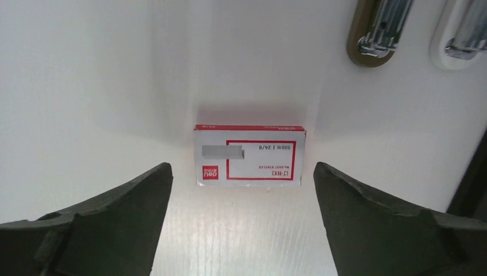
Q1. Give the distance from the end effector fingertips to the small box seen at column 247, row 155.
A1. 0.8 cm.

